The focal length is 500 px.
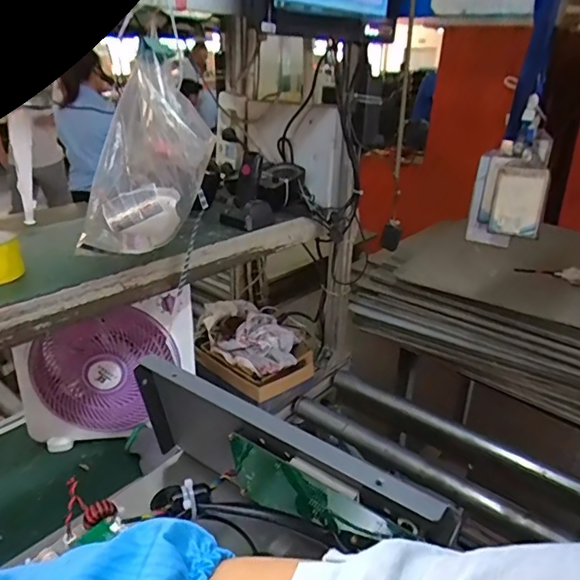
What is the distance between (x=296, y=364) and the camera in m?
1.17

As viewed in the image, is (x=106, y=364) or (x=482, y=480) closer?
(x=106, y=364)

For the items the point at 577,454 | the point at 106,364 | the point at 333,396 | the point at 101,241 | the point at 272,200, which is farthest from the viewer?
the point at 577,454

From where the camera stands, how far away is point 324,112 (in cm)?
109.2

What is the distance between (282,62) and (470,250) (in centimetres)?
62.1

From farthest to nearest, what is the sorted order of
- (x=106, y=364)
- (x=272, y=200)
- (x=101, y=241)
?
(x=272, y=200)
(x=106, y=364)
(x=101, y=241)

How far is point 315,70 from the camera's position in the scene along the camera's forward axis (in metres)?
1.06

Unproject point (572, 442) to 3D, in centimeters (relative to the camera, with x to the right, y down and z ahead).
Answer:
(81.6, 44.0, 143.7)

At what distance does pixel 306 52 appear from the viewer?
1083 mm

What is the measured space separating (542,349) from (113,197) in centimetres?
89.4

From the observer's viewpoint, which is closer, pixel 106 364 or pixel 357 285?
pixel 106 364

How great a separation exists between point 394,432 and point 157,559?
1147 mm

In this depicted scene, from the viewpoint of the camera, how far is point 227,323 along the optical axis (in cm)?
122.7

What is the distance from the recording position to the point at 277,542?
0.46m

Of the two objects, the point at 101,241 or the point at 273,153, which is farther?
the point at 273,153

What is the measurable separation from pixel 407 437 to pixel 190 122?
3.138ft

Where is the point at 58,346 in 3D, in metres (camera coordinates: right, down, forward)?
(-0.434, 0.105, 0.933)

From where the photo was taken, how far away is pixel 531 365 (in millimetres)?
1088

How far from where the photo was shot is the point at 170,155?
0.71 metres

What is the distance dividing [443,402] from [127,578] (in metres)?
1.54

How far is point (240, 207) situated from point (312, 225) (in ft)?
0.62

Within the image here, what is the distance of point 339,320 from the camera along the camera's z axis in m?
1.25

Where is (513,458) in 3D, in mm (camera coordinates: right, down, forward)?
(456, 345, 1017)
